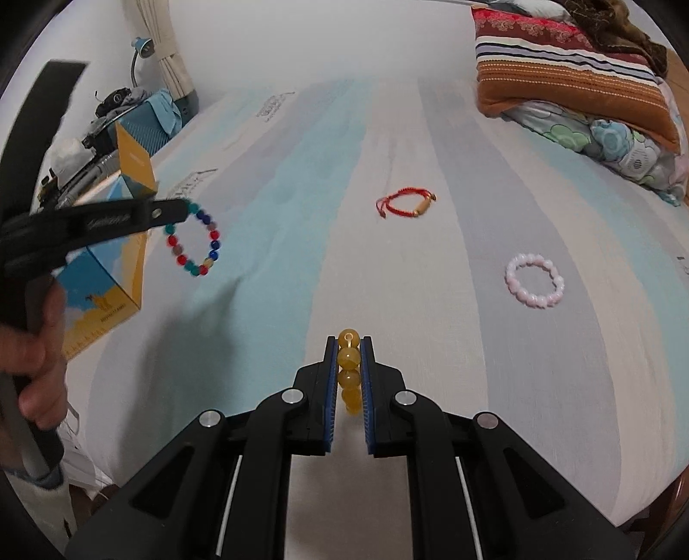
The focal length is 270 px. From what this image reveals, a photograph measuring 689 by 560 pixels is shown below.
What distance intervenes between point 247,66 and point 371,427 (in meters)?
1.349

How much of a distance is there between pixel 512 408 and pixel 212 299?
0.304 meters

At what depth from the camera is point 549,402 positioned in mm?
157

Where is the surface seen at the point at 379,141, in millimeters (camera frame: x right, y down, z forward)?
(56, -288, 492)

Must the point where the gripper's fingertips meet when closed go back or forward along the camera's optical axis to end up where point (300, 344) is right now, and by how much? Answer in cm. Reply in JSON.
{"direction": "forward", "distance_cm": 9.0}

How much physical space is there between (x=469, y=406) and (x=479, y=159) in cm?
43.5

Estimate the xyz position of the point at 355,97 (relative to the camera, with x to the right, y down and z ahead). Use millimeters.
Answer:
(10, -618, 737)

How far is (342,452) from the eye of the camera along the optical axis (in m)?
0.162

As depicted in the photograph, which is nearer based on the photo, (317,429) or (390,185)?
(317,429)

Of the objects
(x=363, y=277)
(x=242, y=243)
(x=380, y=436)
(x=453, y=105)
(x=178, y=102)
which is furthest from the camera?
(x=178, y=102)

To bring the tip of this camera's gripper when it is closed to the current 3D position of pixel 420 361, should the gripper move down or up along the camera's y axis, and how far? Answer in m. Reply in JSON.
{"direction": "down", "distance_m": 0.027}

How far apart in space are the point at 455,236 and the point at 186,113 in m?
1.405

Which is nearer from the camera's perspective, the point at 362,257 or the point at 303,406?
the point at 303,406

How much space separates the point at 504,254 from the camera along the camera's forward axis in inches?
10.09

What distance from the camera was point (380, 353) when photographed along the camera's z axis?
0.206 m

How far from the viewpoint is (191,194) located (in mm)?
450

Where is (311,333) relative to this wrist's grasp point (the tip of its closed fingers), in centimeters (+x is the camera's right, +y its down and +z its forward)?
(-3.6, 0.8, 9.5)

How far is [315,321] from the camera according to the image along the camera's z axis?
231 mm

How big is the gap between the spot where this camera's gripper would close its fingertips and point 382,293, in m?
0.119

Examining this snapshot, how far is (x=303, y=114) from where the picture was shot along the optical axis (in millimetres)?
688

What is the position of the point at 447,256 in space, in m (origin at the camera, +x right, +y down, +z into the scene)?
(0.099, -0.026, 0.262)

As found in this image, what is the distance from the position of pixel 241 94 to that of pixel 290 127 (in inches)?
24.24

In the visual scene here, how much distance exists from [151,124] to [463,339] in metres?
1.311

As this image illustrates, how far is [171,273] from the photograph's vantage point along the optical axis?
0.973ft

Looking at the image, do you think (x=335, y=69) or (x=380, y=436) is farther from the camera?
(x=335, y=69)

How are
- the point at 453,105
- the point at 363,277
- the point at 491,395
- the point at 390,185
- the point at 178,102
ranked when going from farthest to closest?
the point at 178,102
the point at 453,105
the point at 390,185
the point at 363,277
the point at 491,395

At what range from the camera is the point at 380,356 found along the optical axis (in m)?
0.204
